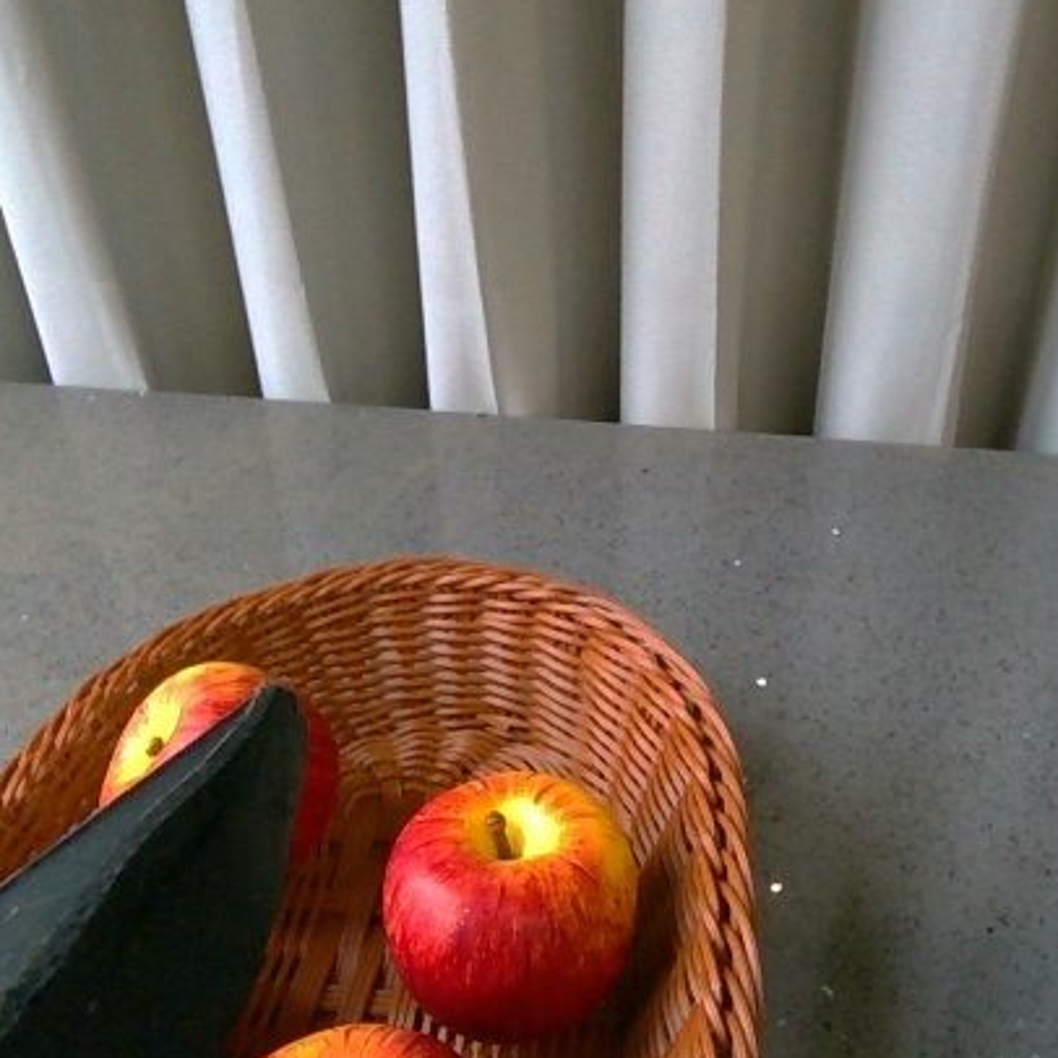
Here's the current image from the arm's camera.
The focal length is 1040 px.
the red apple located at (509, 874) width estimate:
70 mm
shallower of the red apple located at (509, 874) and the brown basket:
the red apple
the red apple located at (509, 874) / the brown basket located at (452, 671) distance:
160 mm
